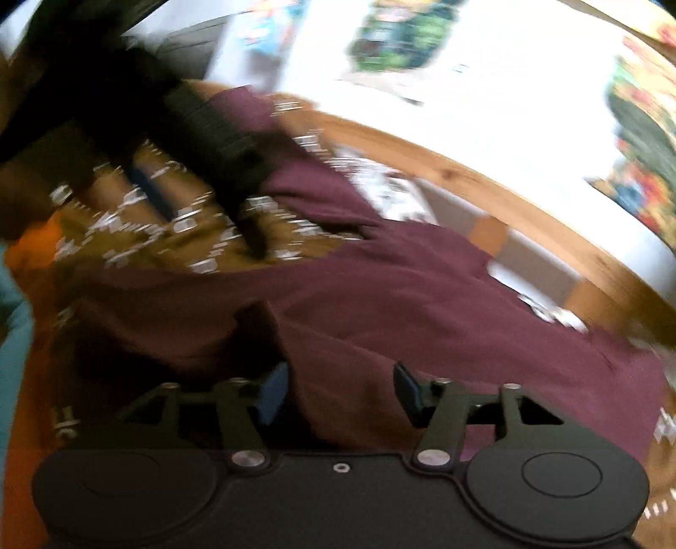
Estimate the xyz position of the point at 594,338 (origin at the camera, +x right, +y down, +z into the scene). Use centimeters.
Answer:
(32.2, 6.1, 30.6)

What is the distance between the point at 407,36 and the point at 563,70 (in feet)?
1.148

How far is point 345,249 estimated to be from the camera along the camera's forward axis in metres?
0.368

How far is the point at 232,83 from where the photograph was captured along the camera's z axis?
2.948 ft

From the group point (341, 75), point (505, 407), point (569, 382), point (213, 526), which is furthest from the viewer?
point (341, 75)

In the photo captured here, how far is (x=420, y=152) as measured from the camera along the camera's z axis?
51.3cm

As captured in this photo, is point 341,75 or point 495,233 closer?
point 495,233

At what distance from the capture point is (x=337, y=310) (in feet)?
0.904

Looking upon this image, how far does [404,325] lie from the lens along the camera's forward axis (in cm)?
27.7

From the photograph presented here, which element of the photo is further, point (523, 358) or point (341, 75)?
point (341, 75)

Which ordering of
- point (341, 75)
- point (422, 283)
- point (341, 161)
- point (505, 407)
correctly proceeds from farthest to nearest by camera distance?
point (341, 75)
point (341, 161)
point (422, 283)
point (505, 407)

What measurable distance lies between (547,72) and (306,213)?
0.526 meters

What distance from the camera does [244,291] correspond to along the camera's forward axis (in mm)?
266

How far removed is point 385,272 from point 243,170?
234mm

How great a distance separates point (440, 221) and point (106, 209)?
508 millimetres

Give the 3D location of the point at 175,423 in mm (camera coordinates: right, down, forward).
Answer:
(-42, 33, 65)

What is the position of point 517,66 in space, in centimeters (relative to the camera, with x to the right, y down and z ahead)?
(33.0, -42.7, 41.7)

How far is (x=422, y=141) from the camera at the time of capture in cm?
57.0

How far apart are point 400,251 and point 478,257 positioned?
0.544 ft

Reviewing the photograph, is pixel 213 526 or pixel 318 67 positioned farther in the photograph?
pixel 318 67

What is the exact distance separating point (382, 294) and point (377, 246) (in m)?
0.087

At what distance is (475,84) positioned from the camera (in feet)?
1.566

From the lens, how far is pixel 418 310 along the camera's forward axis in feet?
0.964
